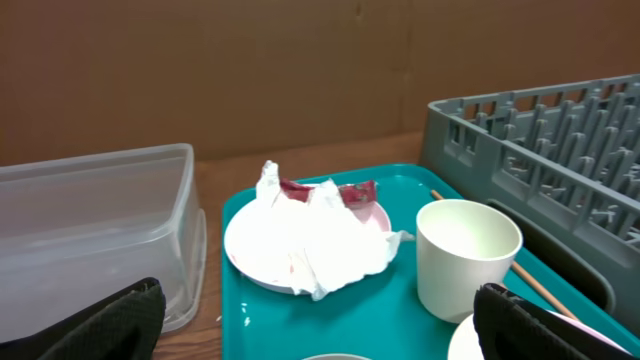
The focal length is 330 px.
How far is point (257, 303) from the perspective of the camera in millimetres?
310

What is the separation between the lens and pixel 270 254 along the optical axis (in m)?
0.363

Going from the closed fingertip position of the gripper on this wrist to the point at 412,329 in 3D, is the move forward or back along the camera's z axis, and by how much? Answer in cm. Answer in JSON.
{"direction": "forward", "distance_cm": 18.1}

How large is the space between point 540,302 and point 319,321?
0.657ft

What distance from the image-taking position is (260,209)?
403 millimetres

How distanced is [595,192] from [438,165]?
219 millimetres

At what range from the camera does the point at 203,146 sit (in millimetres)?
601

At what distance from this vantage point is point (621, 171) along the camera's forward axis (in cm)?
44.7

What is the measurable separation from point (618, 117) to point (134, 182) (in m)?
0.798

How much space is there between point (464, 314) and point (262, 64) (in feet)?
1.559

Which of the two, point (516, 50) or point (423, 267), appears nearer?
point (423, 267)

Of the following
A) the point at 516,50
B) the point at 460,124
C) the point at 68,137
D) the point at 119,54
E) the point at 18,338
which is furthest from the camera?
the point at 516,50

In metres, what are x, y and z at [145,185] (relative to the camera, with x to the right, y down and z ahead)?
(-0.217, 0.005, 0.400)

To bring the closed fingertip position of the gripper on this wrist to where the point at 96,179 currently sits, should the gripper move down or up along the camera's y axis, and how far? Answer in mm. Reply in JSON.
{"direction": "up", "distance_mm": 36}

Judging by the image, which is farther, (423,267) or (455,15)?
(455,15)

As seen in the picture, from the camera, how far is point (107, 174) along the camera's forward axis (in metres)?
0.378

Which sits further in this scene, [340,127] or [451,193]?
[340,127]

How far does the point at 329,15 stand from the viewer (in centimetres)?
53.6

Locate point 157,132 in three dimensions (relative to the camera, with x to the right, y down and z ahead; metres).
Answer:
(-0.290, -0.087, 0.573)

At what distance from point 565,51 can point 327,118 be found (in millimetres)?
522

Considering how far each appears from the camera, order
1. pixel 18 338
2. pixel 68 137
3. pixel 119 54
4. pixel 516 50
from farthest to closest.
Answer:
pixel 516 50 → pixel 68 137 → pixel 119 54 → pixel 18 338

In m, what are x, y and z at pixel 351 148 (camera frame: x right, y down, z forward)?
(0.058, -0.064, 0.621)

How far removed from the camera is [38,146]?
21.62 inches

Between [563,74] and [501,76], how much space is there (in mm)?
156

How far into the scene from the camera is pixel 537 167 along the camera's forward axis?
1.069 feet

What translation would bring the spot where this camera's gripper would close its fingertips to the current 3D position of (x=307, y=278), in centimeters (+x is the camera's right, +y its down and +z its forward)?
(-1.1, 5.2, 19.2)

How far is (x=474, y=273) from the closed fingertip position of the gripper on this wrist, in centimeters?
18.1
